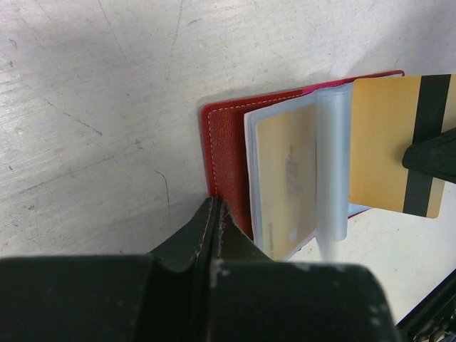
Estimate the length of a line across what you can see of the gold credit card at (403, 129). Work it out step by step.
Real size ≈ 8.2 cm
Opposite edges: (400, 211), (405, 77)
Size in pixels = √((405 − 400)² + (211 − 77)²) = 134 px
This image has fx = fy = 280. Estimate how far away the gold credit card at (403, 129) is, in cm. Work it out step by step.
Distance from the camera = focal length × real size / size in pixels = 280 × 8.2 / 134 = 17.1 cm
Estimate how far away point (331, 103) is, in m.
0.163
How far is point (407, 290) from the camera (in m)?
0.315
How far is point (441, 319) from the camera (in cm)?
37.2
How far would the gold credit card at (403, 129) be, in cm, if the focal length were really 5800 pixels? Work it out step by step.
Distance from the camera = focal length × real size / size in pixels = 5800 × 8.2 / 134 = 354.9 cm
